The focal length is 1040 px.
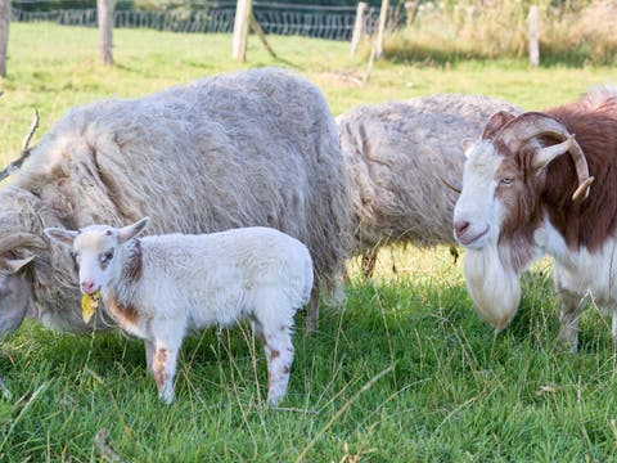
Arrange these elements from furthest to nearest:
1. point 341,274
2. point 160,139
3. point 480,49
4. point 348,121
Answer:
point 480,49 > point 348,121 > point 341,274 > point 160,139

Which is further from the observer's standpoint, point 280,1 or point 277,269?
point 280,1

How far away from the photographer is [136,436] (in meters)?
3.51

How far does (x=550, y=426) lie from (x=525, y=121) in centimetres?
126

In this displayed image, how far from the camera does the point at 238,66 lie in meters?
19.2

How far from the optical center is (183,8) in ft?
113

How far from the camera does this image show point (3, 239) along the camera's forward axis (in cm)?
412

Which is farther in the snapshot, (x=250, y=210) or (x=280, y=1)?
(x=280, y=1)

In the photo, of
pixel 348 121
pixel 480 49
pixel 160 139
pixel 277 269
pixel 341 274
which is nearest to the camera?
pixel 277 269

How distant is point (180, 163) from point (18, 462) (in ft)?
5.83

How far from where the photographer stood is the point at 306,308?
545 cm

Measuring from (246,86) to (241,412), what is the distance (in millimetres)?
2189

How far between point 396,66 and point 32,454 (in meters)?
17.5

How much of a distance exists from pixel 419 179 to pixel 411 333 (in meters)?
2.52

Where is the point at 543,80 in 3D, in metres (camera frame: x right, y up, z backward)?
(4.21, 2.71, -18.55)

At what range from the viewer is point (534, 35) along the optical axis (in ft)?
68.0

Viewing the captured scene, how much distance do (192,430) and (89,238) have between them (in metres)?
0.76

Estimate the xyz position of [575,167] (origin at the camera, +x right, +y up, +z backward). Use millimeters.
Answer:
(1116, 266, -4325)

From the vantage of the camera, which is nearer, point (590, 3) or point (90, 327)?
point (90, 327)

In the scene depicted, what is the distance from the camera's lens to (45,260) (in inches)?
172

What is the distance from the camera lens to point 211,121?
5083mm

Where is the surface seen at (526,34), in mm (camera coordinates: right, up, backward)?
(4479, 4057, -21253)

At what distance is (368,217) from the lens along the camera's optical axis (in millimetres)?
7051
